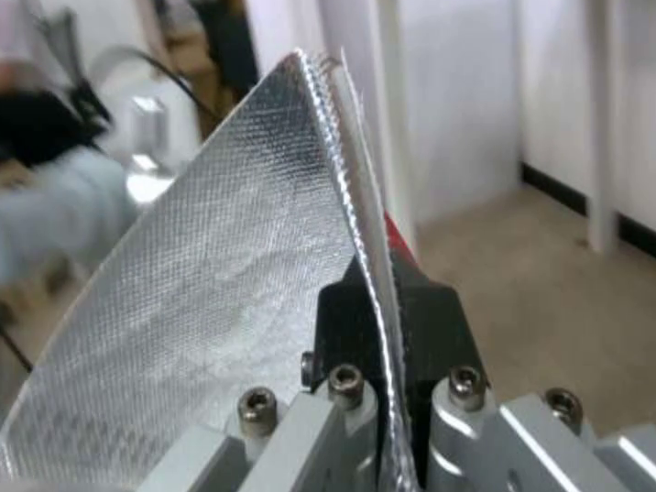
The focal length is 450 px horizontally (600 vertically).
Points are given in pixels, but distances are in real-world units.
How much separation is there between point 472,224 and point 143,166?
3.708 feet

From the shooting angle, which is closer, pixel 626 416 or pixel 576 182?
pixel 626 416

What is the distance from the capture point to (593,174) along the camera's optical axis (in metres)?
1.064

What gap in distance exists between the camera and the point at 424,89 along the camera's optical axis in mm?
1399

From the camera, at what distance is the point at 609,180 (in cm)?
106.2

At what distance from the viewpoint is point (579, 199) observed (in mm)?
1273

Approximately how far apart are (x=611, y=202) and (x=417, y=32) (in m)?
0.654

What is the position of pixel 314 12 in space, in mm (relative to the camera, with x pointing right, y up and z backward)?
(-33, 451, -1152)

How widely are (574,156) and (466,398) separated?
138.5cm

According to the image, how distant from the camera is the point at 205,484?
0.074 meters

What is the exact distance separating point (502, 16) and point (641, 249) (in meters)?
0.674

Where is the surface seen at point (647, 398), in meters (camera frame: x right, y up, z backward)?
(0.562, -0.201, -0.749)

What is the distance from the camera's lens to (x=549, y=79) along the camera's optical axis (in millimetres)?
1308

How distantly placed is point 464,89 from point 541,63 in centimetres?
23.4

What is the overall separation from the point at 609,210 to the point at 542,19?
1.571 feet

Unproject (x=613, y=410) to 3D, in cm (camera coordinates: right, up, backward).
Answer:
(50.0, -21.5, -74.8)

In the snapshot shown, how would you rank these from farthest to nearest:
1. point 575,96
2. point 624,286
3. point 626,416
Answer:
point 575,96 > point 624,286 > point 626,416

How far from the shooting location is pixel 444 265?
1268mm

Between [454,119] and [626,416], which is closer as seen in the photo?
[626,416]

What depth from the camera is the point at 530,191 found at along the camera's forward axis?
4.881 feet

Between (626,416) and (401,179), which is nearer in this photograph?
(626,416)

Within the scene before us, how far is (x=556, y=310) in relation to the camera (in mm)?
990

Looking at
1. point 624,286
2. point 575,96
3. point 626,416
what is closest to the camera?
point 626,416
